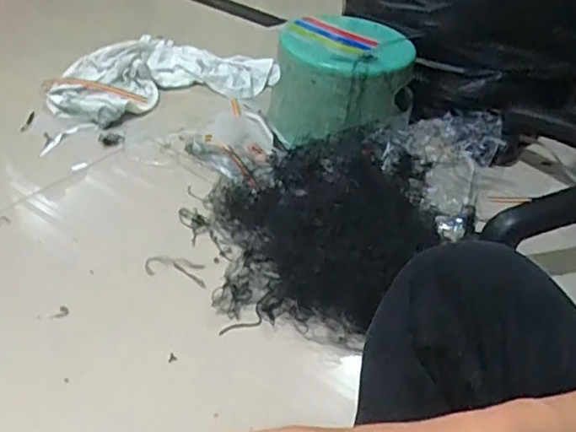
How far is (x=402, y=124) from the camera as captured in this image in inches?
38.31

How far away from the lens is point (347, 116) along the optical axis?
92.5 centimetres

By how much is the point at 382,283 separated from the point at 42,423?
1.317ft

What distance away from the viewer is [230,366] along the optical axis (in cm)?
68.6

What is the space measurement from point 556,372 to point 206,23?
1.29 m

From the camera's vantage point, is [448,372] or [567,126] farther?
[567,126]

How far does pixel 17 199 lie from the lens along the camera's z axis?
86.9 centimetres

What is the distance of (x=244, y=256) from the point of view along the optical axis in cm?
80.8

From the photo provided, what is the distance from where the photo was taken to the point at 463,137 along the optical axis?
1.00m

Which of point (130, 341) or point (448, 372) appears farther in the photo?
point (130, 341)

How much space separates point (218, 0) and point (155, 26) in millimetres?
188

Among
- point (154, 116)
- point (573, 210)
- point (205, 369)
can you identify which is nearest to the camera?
point (205, 369)

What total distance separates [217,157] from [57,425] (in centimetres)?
48.2

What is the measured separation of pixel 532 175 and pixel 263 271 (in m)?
0.55

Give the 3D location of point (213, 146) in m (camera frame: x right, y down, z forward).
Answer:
(-0.120, -0.113, 0.982)

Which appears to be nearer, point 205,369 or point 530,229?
point 205,369

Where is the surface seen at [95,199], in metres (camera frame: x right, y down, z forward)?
(-0.276, -0.024, 0.870)

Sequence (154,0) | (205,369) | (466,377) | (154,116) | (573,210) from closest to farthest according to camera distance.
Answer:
(466,377), (205,369), (573,210), (154,116), (154,0)

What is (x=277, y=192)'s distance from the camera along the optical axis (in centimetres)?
89.7

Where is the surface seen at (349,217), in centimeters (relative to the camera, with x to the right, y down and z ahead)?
(7.9, 0.2, 77.7)

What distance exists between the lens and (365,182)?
85.5cm

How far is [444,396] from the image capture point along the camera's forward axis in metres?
0.40

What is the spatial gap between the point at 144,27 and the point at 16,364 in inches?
43.01
